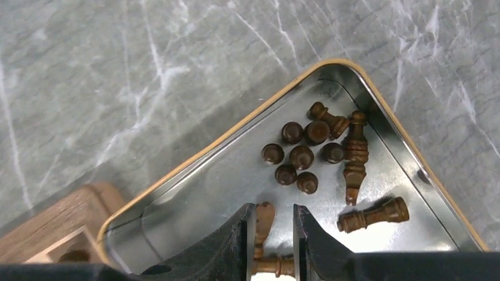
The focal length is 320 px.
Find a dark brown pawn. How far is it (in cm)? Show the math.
Position in the image: (300, 155)
Edge pixels: (289, 157), (313, 157)
Size in the image = 313 - 289 = 24 px
Actual size: about 1.7 cm
Depth = focal length * actual size / size in the image = 320 * 1.7 / 24 = 22.7 cm
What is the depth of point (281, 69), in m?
0.230
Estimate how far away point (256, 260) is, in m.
0.222
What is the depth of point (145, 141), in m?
0.234
